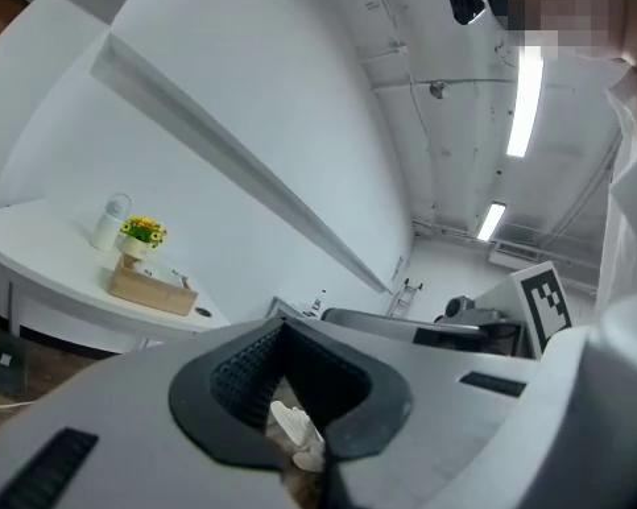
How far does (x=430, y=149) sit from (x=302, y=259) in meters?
2.420

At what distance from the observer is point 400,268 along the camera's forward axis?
4.402 metres

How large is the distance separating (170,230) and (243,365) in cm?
107.3

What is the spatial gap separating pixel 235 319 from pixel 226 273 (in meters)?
0.413

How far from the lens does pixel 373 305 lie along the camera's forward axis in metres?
4.097

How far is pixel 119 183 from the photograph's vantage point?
0.581 m

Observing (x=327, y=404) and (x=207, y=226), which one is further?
(x=207, y=226)

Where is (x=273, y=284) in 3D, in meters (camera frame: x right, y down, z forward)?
(-0.358, 0.247, 1.598)

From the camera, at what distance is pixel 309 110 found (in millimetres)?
1138

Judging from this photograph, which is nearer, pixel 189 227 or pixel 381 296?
pixel 189 227

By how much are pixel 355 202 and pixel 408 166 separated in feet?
5.146

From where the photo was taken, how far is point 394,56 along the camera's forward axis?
1.284m

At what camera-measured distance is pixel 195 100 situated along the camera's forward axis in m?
0.601

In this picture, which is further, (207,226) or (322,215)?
(322,215)

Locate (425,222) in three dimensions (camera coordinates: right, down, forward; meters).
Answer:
(2.326, -0.639, 4.150)

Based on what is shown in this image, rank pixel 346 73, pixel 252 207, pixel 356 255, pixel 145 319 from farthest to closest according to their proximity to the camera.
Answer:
pixel 356 255, pixel 346 73, pixel 252 207, pixel 145 319

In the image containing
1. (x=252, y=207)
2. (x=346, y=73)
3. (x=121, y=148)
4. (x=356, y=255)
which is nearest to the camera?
(x=121, y=148)

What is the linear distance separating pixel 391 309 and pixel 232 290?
4.135 meters

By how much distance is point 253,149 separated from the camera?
0.919 metres

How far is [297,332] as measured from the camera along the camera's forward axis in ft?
0.320

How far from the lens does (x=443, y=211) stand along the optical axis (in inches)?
147.60

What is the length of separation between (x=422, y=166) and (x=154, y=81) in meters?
3.232

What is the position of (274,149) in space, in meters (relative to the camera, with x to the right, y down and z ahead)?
(-0.239, -0.605, 1.027)
